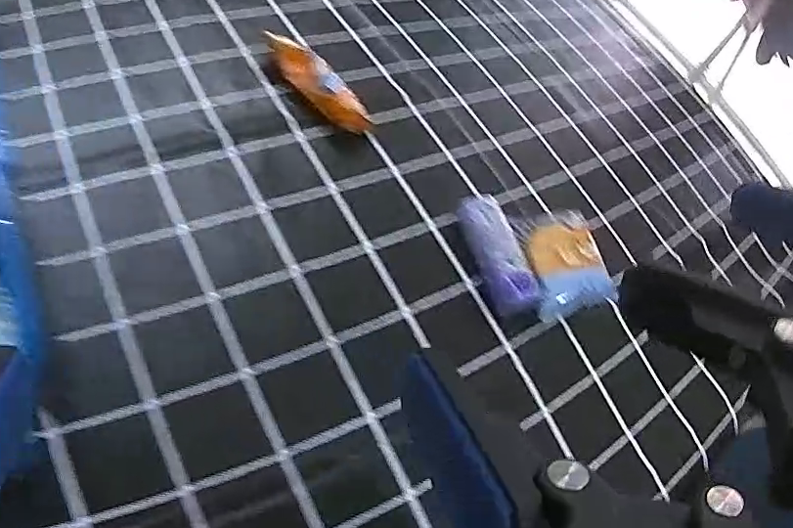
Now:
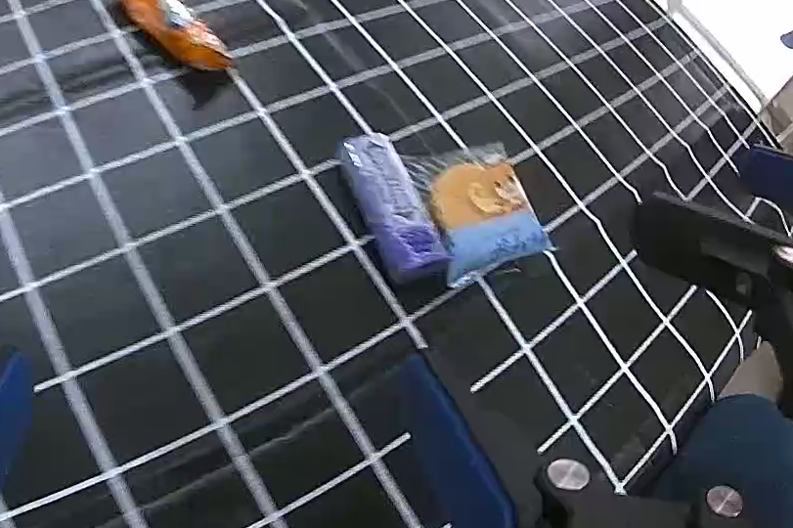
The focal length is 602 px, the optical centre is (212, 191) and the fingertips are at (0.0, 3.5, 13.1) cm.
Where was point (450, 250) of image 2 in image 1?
[543, 292]
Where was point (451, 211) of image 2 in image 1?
[543, 261]
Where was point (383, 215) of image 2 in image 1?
[495, 260]
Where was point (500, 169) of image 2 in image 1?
[580, 232]
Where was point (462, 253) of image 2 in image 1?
[553, 295]
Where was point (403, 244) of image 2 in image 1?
[510, 284]
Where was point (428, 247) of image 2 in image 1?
[528, 288]
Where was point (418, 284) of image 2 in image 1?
[519, 316]
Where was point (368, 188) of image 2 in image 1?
[482, 238]
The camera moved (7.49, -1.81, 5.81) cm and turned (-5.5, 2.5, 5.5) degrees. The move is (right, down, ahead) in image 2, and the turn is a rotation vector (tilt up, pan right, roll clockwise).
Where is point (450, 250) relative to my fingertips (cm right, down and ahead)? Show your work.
Same point in image 1: (543, 292)
Lens distortion: too large to triangulate
Depth by eye ≈ 28.1 cm
Right of the camera ≈ 11.8 cm
Down from the camera ≈ 2.9 cm
From the fingertips = (right, down, depth) - fingertips = (11.8, 2.9, 28.1) - (0.0, 3.5, 13.1) = (11.8, -0.6, 15.0) cm
Between the fingers? no
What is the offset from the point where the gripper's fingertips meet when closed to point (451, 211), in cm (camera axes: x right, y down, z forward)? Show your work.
Same point in image 1: (543, 261)
Lens distortion: too large to triangulate
Depth by eye ≈ 29.2 cm
Right of the camera ≈ 12.2 cm
Down from the camera ≈ 1.0 cm
From the fingertips = (right, down, depth) - fingertips = (12.2, 1.0, 29.2) - (0.0, 3.5, 13.1) = (12.2, -2.5, 16.1) cm
Between the fingers? no
